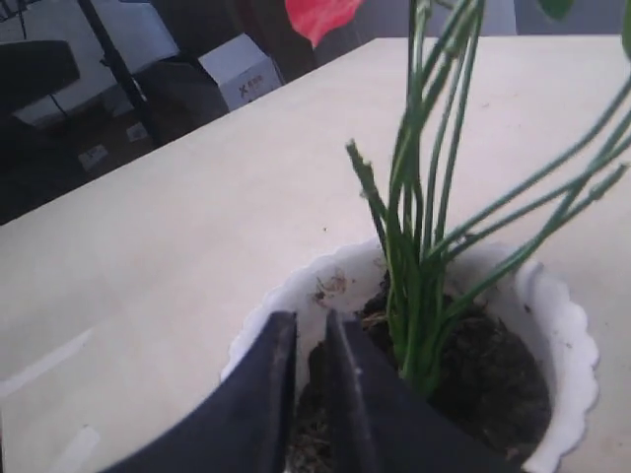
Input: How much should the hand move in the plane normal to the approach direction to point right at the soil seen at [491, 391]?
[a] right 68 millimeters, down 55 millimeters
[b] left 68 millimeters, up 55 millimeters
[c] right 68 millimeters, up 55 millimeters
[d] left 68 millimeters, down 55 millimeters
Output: [a]
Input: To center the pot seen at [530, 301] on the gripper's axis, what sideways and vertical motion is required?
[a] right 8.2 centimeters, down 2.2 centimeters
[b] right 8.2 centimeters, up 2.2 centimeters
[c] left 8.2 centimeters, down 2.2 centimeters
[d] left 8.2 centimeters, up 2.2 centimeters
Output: [a]
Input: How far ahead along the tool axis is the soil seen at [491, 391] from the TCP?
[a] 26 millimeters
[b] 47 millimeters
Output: [b]
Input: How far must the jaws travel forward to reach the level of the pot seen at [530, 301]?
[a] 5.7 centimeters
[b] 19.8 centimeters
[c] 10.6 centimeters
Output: [a]
